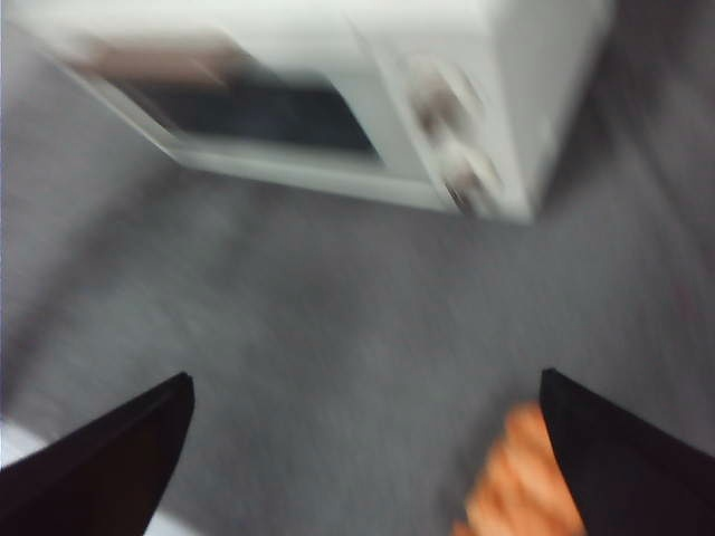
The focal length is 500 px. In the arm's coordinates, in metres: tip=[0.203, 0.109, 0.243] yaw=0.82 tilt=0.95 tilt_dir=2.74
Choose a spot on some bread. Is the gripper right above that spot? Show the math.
Bread: at (518, 482)
Where the gripper would land: (510, 472)
Offset right in the image: about 0.005 m
Offset up in the image: about -0.005 m
Image right, in the arm's axes = (cos(yaw), sin(yaw)) = (cos(0.82), sin(0.82)) = (0.682, 0.731)
Image up, in the arm's axes = (-sin(yaw), cos(yaw)) = (-0.731, 0.682)
Move = offset right * image right + offset up * image up = 0.005 * (0.682, 0.731) + (-0.005) * (-0.731, 0.682) = (0.007, 0.000) m
Goal = tip + move = (0.203, 0.109) + (0.007, 0.000) = (0.210, 0.109) m
Distance to move = sqrt(0.007^2 + 0.000^2) = 0.007 m
Lined up (within 0.02 m)? 0.007 < 0.02, so yes
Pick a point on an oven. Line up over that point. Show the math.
Oven: at (335, 101)
Where the gripper would land: (510, 472)
Offset right in the image: about -0.056 m
Offset up in the image: about 0.195 m
Image right, in the arm's axes = (cos(yaw), sin(yaw)) = (cos(0.82), sin(0.82)) = (0.682, 0.731)
Image up, in the arm's axes = (-sin(yaw), cos(yaw)) = (-0.731, 0.682)
Move = offset right * image right + offset up * image up = -0.056 * (0.682, 0.731) + 0.195 * (-0.731, 0.682) = (-0.181, 0.092) m
Goal = tip + move = (0.203, 0.109) + (-0.181, 0.092) = (0.022, 0.201) m
Distance to move = sqrt((-0.181)^2 + 0.092^2) = 0.203 m
Lined up to begin with (within 0.02 m)? 0.203 >= 0.02, so no
